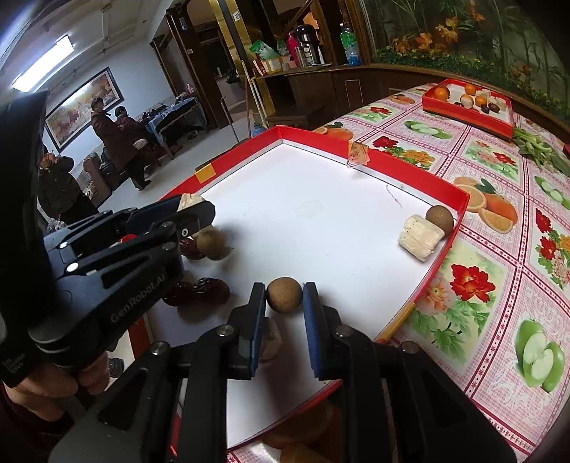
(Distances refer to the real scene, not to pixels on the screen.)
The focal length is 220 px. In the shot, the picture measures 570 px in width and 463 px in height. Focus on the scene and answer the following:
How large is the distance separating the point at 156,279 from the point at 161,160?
3703 mm

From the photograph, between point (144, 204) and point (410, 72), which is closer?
point (410, 72)

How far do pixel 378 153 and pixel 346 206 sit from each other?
61 millimetres

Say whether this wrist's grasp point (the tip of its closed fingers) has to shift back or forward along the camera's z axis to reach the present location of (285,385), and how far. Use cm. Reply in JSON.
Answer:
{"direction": "back", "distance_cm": 2.9}

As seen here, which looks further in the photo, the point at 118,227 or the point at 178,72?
the point at 178,72

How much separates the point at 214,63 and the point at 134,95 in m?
1.778

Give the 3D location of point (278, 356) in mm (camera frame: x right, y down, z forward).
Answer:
(-3, 70, 113)

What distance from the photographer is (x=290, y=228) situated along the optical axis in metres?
0.180

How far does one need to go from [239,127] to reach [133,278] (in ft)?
10.569

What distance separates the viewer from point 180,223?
0.130m

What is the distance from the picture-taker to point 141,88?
296.6 cm

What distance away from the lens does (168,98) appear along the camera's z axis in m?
3.461

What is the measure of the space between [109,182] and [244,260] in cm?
412.4

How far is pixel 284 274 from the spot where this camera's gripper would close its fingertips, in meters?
0.024

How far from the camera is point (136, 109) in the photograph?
313.1cm

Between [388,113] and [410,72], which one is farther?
[410,72]

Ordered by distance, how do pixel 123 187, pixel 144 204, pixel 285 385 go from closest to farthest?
pixel 285 385 → pixel 144 204 → pixel 123 187

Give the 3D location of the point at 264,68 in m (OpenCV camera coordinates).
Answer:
(-0.152, -1.389, 1.442)

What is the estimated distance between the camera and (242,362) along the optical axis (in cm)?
6.6

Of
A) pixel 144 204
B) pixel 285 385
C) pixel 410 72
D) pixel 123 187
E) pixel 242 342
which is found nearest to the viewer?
pixel 242 342

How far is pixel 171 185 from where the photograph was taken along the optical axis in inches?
86.89

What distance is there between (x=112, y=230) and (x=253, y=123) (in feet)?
7.361

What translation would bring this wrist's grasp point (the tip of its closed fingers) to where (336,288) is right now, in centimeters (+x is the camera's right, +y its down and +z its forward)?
(3.4, -0.2, 0.5)

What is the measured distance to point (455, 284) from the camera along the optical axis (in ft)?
0.377

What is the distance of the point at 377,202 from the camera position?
17.4cm

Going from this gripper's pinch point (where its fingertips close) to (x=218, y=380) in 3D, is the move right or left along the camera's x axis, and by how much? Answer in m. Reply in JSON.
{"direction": "left", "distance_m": 0.020}

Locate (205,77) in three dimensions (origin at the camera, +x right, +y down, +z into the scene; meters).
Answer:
(-1.181, -2.427, 2.587)
